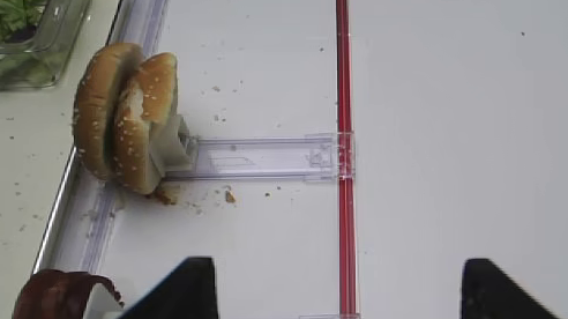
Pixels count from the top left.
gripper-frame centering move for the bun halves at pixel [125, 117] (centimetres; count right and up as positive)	[-12.4, -3.2]
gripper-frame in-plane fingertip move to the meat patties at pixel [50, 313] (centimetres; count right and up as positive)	[-14.0, -10.4]
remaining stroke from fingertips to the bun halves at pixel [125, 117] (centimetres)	21.5
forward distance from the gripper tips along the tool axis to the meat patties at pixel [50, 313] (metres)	0.129
